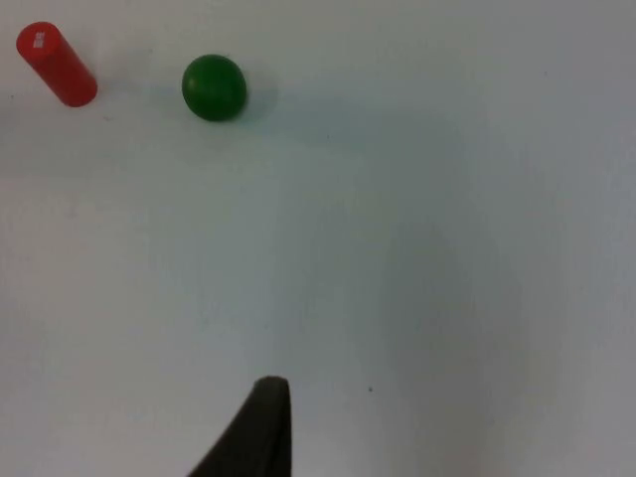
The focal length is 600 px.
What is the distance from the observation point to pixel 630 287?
38.8 centimetres

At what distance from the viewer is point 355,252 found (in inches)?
15.85

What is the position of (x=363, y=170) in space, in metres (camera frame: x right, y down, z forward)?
(0.032, -0.060, 0.423)

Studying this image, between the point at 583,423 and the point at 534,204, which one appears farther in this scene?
the point at 534,204

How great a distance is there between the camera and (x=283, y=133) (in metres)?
0.435

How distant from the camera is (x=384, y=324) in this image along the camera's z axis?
0.386m

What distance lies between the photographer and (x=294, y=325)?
38.8 cm

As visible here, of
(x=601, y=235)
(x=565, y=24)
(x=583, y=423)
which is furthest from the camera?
(x=565, y=24)

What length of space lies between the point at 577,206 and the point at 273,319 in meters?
0.216

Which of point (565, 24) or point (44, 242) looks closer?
point (44, 242)

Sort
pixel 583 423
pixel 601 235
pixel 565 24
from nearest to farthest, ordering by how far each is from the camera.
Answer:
pixel 583 423, pixel 601 235, pixel 565 24

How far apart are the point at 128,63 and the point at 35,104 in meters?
0.075

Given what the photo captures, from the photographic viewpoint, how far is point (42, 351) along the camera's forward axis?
0.389 m

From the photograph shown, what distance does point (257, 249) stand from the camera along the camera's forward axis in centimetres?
40.6

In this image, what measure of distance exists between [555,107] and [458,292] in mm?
155

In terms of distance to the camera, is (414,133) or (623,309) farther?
(414,133)

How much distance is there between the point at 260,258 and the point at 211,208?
0.169ft

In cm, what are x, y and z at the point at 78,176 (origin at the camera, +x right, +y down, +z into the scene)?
(-16.8, -5.6, 43.0)

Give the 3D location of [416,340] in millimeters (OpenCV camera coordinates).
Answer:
(63, 53, 382)

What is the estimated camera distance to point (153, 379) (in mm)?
381

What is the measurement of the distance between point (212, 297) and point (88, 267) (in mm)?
86

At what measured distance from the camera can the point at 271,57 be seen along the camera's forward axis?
0.456 metres

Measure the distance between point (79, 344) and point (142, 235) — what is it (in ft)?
0.267
